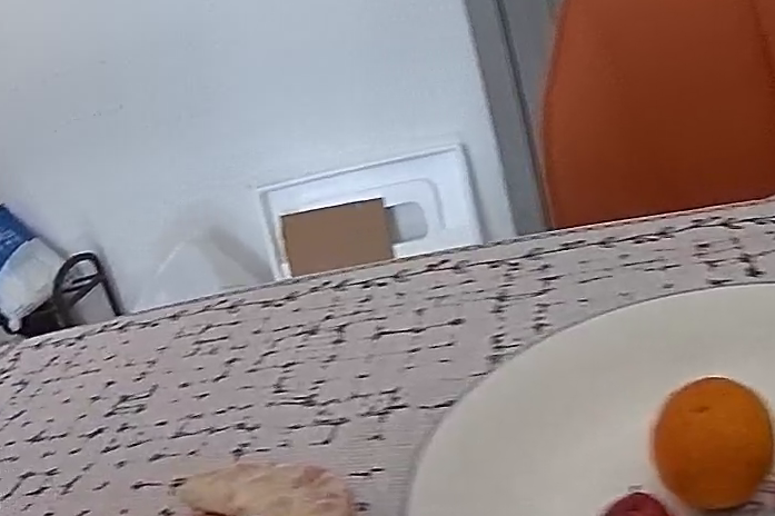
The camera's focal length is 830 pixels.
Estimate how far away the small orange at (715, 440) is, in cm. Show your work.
True size ≈ 3.9 cm
Edge pixels: (677, 496), (750, 390)
Size in the image = sqrt((750 - 677)^2 + (496 - 390)^2) = 129 px
Distance = focal length * true size / size in the image = 830 * 3.9 / 129 = 25.1 cm
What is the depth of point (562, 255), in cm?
49.2
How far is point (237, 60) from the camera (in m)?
1.69
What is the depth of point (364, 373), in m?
0.41
